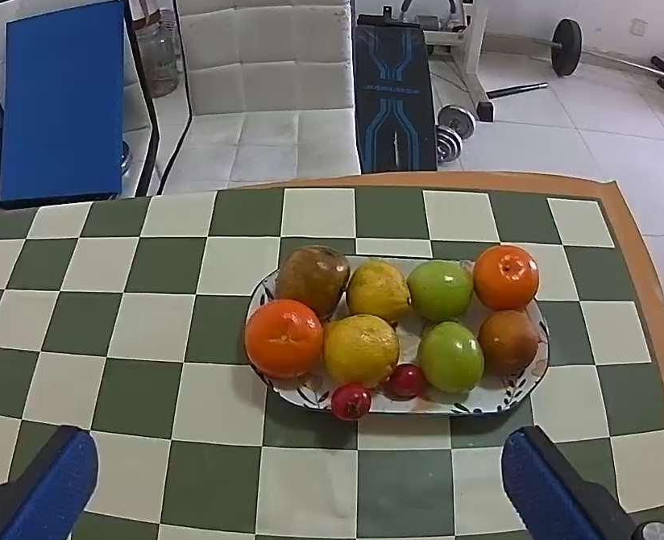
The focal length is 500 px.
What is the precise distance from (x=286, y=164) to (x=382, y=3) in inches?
55.60

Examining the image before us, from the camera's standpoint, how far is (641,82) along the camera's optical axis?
87.41 inches

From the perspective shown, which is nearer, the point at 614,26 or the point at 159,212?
the point at 159,212

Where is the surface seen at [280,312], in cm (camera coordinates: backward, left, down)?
(-39.6, 4.1, 3.4)

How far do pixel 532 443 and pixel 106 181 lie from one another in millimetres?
1038

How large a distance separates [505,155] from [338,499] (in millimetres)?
1658

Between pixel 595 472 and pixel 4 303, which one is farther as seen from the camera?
pixel 4 303

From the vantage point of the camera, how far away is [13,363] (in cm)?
43.5

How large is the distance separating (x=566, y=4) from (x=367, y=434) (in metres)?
2.482

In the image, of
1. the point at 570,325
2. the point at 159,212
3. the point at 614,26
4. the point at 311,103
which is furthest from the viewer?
the point at 614,26

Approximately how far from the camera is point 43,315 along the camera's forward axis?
471 mm

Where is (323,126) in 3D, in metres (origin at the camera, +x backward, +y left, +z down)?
(-1.140, 0.017, -0.339)

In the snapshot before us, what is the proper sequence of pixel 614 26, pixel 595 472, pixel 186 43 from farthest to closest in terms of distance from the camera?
pixel 614 26 → pixel 186 43 → pixel 595 472

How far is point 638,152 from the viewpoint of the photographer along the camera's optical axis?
6.018 ft

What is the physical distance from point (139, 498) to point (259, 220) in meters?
0.322

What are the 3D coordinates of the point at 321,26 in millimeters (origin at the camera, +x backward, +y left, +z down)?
(-1021, 15, -551)

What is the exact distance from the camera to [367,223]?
0.547 m

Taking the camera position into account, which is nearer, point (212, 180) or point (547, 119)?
point (212, 180)

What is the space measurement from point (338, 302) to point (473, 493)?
0.207 meters

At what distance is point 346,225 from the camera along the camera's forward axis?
21.48 inches

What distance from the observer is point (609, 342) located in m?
0.460

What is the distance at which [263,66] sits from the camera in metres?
1.098

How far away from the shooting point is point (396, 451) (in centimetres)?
39.8
